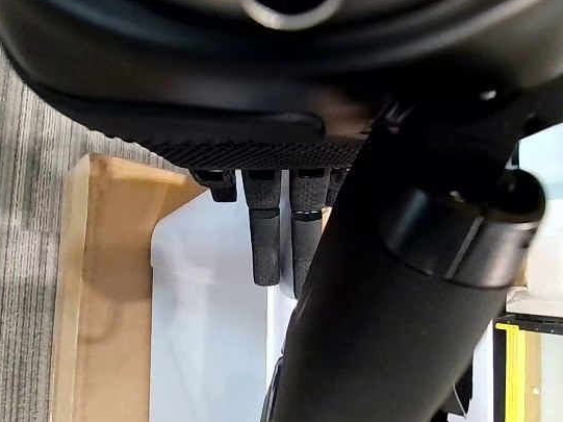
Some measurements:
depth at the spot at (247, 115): 0.06 m
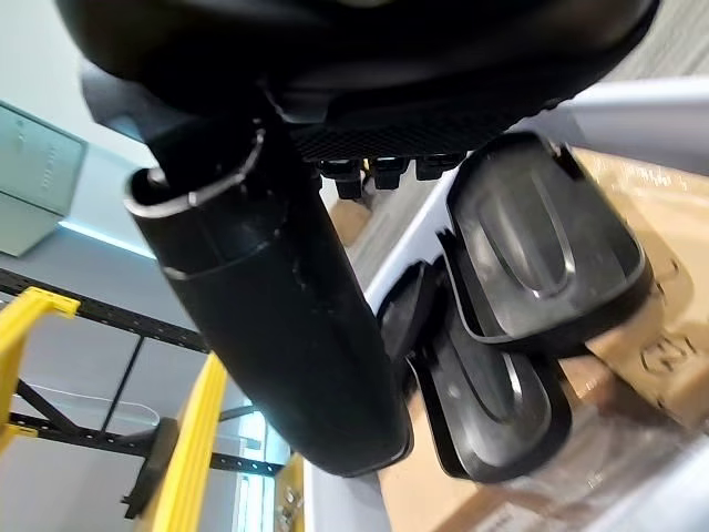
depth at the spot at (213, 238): 0.06 m
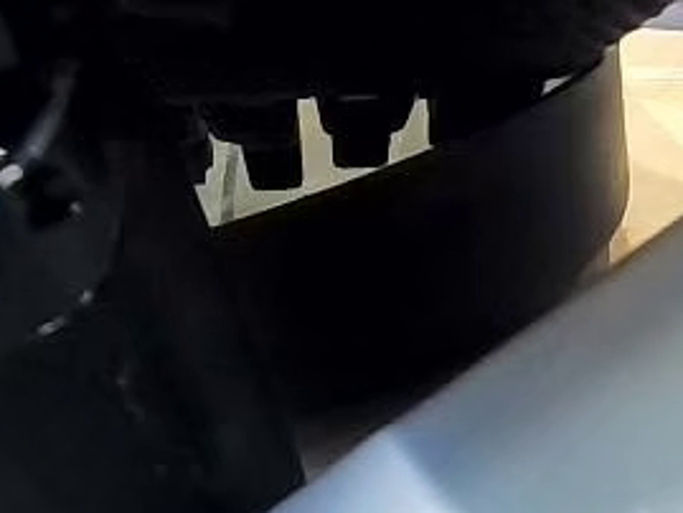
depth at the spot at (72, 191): 0.06 m
